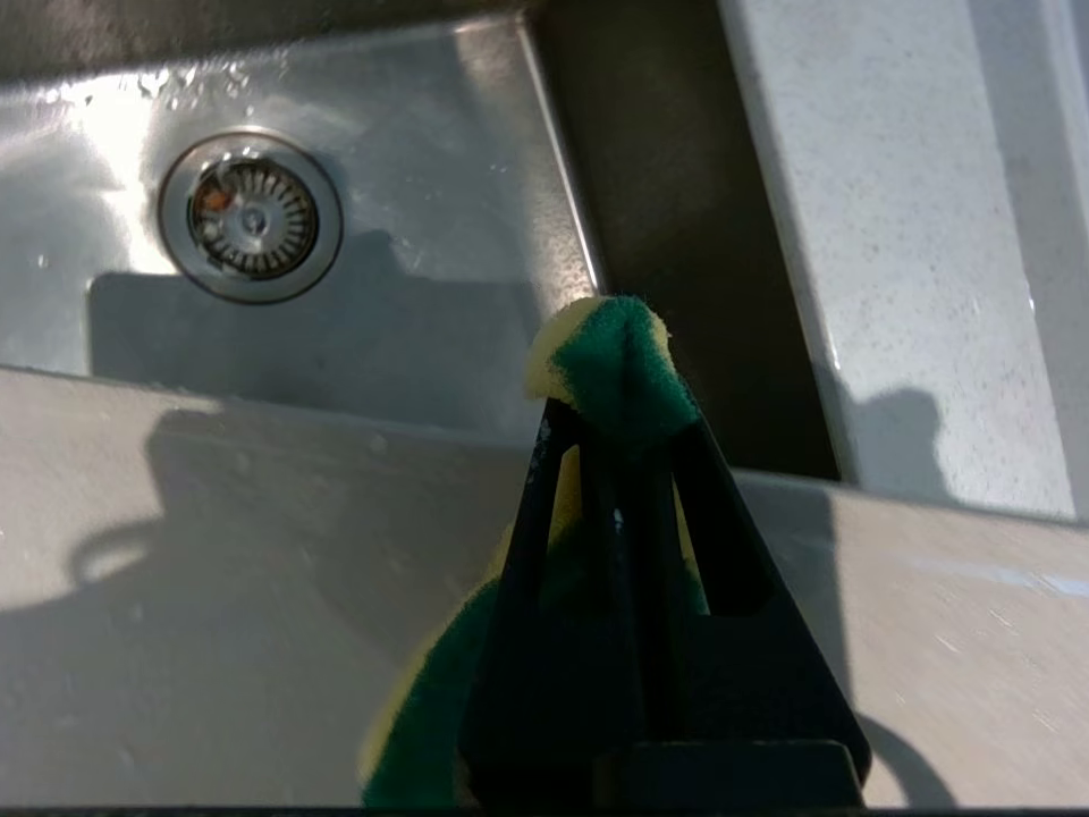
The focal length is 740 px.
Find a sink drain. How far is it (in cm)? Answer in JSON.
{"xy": [251, 202], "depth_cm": 53.0}
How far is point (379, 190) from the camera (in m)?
0.56
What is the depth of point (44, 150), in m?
0.49
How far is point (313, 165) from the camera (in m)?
0.55
